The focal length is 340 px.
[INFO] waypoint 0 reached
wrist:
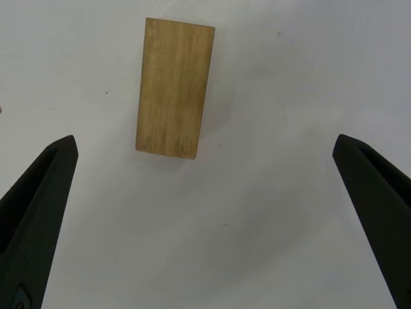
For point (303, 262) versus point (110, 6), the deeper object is point (303, 262).
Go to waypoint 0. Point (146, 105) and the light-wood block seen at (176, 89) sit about 1.5 cm from each other.
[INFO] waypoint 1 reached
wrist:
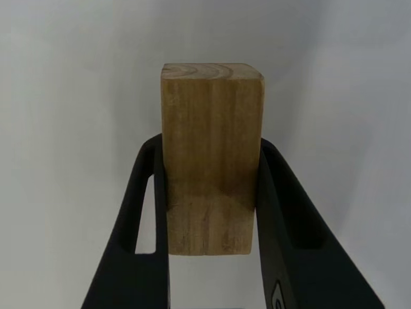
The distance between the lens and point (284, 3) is 12.1 cm.
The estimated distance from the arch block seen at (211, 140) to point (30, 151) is 8.5 cm.
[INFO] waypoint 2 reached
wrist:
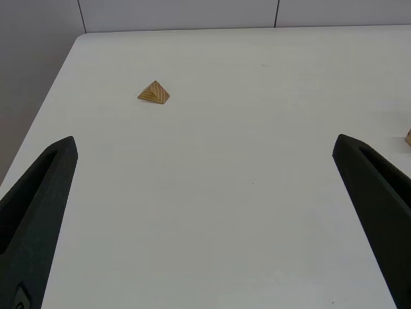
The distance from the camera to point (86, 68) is 60.1 cm.
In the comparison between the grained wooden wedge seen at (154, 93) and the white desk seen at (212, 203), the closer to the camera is the white desk.
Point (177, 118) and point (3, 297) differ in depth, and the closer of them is point (3, 297).
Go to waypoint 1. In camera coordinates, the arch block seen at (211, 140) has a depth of 9.8 cm.
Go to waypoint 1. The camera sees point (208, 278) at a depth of 17.4 cm.
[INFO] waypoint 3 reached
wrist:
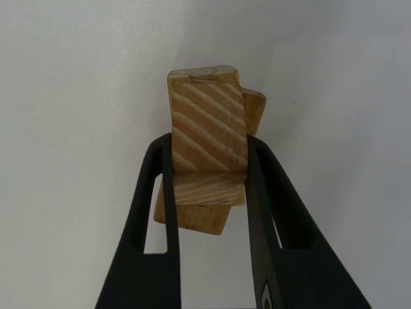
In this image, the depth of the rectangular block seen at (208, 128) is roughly 11.5 cm.
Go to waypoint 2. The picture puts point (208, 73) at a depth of 59.4 cm.
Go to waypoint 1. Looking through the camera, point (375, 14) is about 12.5 cm away.
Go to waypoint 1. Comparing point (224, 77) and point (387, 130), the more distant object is point (387, 130).
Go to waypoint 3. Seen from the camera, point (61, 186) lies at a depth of 17.5 cm.
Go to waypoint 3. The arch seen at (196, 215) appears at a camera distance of 13.6 cm.
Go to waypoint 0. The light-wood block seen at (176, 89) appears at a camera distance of 15.0 cm.
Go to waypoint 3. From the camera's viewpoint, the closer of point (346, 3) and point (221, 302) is point (346, 3).
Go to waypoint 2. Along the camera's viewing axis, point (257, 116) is 51.4 cm out.
